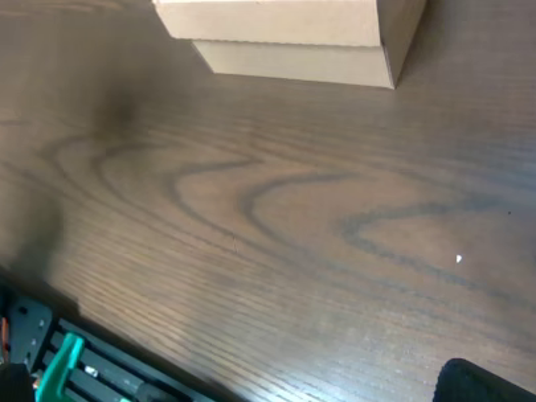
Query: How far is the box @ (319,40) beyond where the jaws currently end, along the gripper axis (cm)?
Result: 28.7 cm
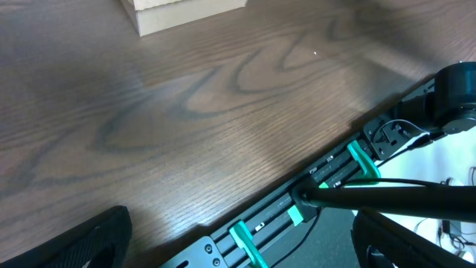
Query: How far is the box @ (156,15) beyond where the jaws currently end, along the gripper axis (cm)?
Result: 29.9 cm
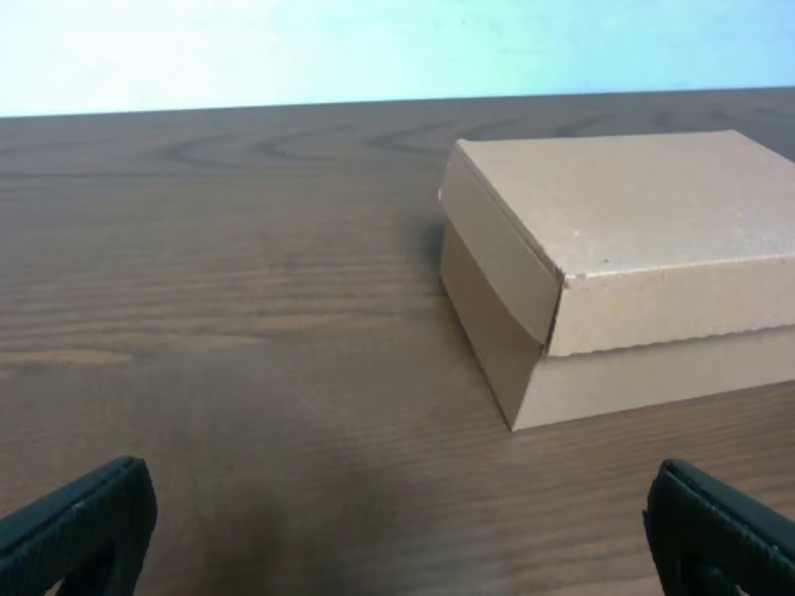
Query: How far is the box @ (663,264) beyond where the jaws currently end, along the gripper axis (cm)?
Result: 13.4 cm
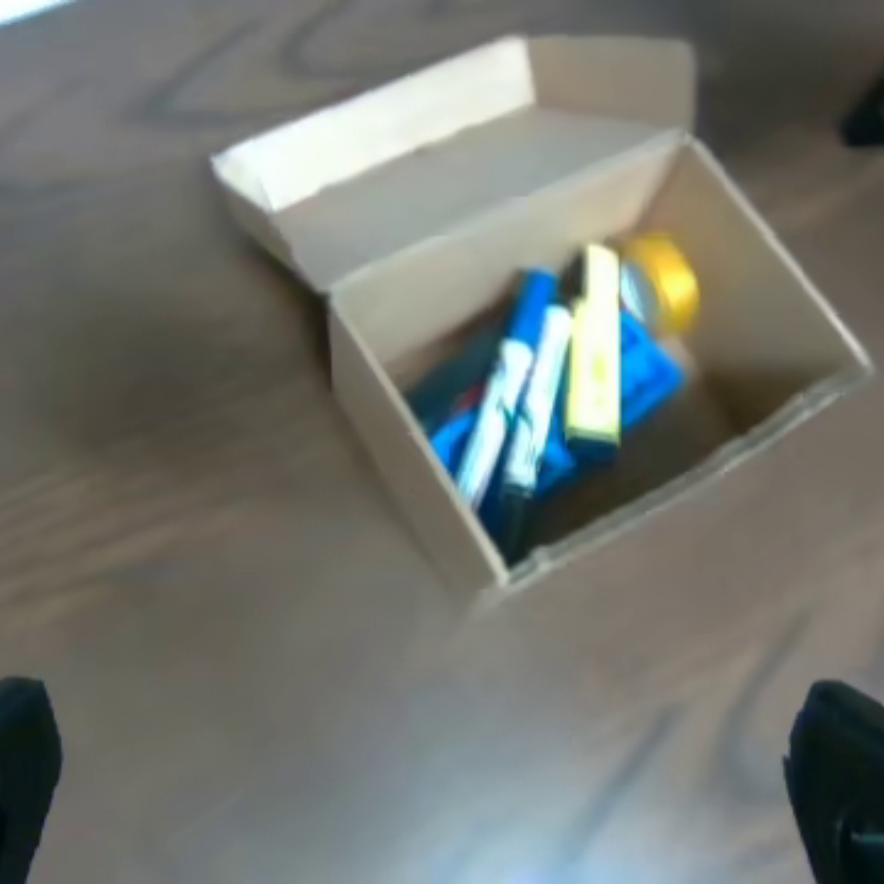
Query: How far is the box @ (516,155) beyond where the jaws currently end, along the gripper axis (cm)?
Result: 36.2 cm
